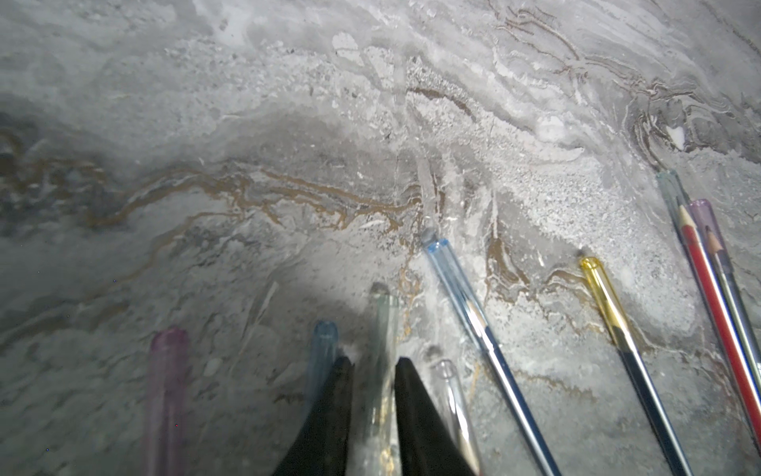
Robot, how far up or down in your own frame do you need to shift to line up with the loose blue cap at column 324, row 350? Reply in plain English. In the gripper frame, the vertical correction needed to align with the loose blue cap at column 324, row 350 is 8 mm up.
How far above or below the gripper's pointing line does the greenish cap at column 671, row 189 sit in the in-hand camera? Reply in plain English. Measured in the wrist cam image, the greenish cap at column 671, row 189's vertical distance from the end effector's aim line is 28 mm up.
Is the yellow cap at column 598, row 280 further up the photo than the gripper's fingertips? Yes.
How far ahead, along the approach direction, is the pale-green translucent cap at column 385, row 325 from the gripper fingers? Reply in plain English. In the gripper's forward direction, the gap from the tips to the pale-green translucent cap at column 385, row 325 measures 14 mm.
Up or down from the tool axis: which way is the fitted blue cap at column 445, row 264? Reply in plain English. For pointing at the fitted blue cap at column 445, row 264, the required vertical shift in the tool frame is up.
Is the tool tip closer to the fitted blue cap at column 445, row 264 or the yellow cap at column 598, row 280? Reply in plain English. Between the fitted blue cap at column 445, row 264 and the yellow cap at column 598, row 280, the closer to the fingers is the fitted blue cap.
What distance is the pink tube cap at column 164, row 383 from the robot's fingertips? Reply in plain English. Distance from the claw tips to the pink tube cap at column 164, row 383 is estimated at 65 mm.
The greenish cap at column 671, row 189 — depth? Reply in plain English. Along the camera's viewing axis, the greenish cap at column 671, row 189 is 176 mm out.
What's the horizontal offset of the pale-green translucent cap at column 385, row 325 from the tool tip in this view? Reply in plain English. The side-to-side move that centers the gripper on the pale-green translucent cap at column 385, row 325 is 4 mm to the right.
